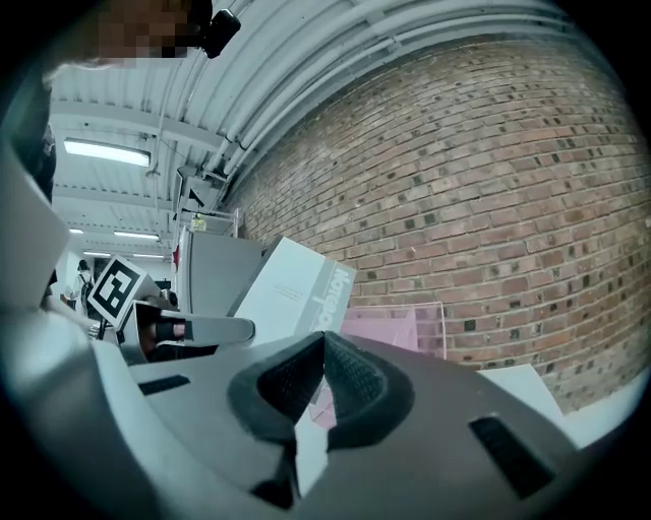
Relative to the camera, pixel (265,240) sits at a depth of 119 cm.
How much farther pixel (259,158) is than pixel (292,191) from the camera: 43 cm.
The nearer to the camera, of pixel (283,154) and pixel (308,307), is pixel (308,307).
Pixel (270,333) lies at roughly 17 cm from the camera.
The camera's distance to pixel (439,335) comes out to 45 cm.
